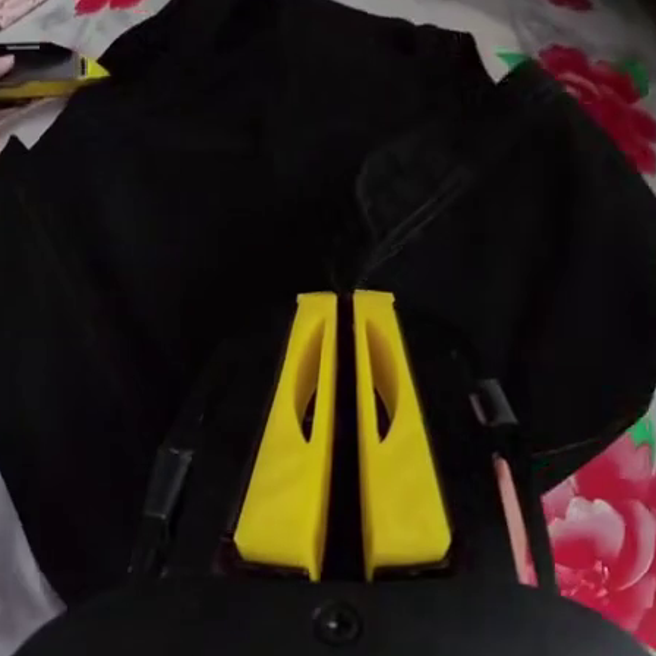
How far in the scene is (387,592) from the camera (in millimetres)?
50

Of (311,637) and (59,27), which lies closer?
(311,637)

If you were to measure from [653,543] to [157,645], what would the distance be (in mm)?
309

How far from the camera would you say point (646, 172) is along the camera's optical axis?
0.856ft

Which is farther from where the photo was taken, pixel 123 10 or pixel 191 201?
pixel 123 10

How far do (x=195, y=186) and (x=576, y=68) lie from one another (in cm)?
34.4

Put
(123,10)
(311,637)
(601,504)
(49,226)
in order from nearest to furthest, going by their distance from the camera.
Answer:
(311,637)
(601,504)
(49,226)
(123,10)

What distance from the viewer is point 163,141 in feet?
0.888

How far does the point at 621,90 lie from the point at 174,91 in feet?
1.286

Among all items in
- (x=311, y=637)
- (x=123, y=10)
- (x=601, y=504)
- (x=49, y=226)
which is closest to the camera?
(x=311, y=637)

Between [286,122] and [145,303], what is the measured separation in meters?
0.155

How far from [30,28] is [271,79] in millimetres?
390

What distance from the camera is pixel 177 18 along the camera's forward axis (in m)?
0.284

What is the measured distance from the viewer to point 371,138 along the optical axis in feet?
0.844

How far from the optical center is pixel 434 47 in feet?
0.873

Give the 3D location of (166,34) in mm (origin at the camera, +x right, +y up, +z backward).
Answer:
(-141, 253, -285)

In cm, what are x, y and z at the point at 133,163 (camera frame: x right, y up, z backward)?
(-14.3, 12.0, -26.8)

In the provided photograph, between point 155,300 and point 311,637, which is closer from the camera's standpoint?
point 311,637

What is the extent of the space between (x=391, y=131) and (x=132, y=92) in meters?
0.220

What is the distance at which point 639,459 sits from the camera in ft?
0.716

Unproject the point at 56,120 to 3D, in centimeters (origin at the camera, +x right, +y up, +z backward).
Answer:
(-24.4, 18.3, -29.1)

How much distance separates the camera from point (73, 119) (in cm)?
28.3

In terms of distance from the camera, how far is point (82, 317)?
244 millimetres
